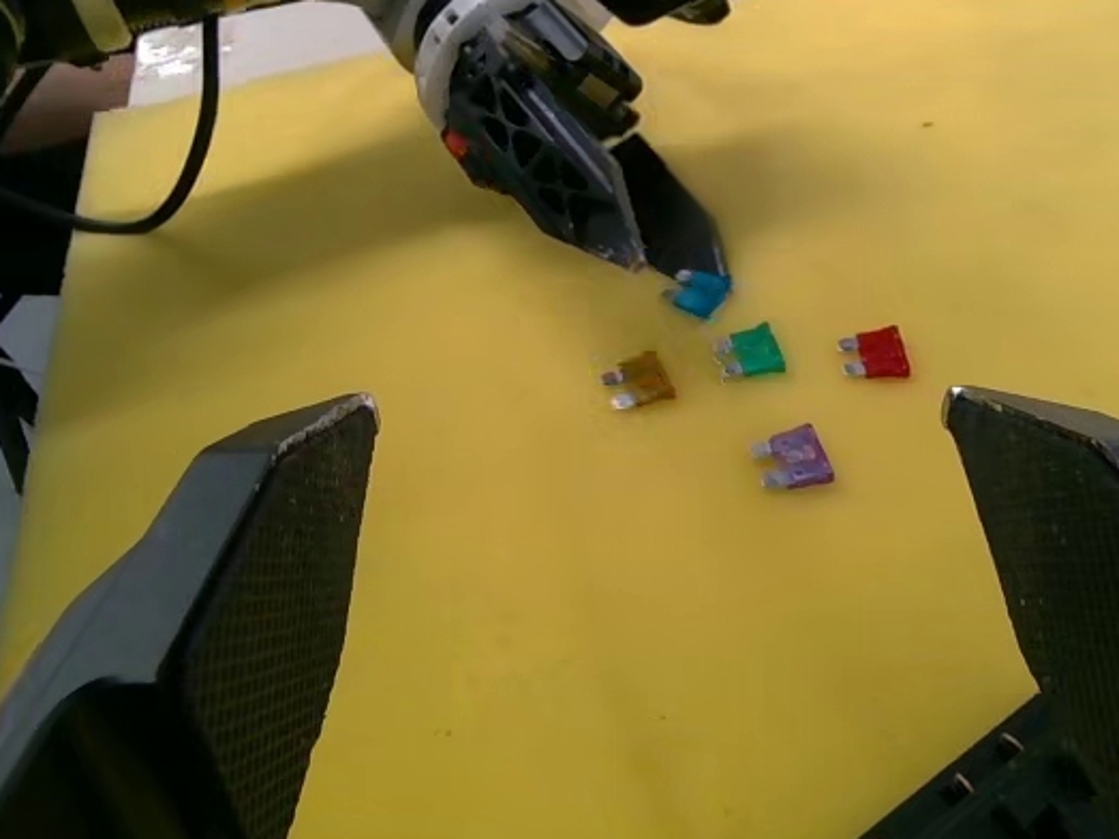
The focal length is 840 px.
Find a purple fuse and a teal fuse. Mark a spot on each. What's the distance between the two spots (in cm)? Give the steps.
Purple fuse: pixel (794, 448), depth ~ 23.3 cm
Teal fuse: pixel (752, 352), depth ~ 26.6 cm
Offset in the image plane ~ 2.7 cm
Depth offset = 26.6 - 23.3 = 3.3 cm
Total distance = sqrt(offset in the image plane**2 + depth offset**2) = sqrt(2.7**2 + 3.3**2) = 4.3 cm
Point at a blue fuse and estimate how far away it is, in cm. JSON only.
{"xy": [700, 296], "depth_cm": 28.0}
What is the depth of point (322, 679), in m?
0.082
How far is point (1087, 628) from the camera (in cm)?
7.5
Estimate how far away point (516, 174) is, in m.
0.275
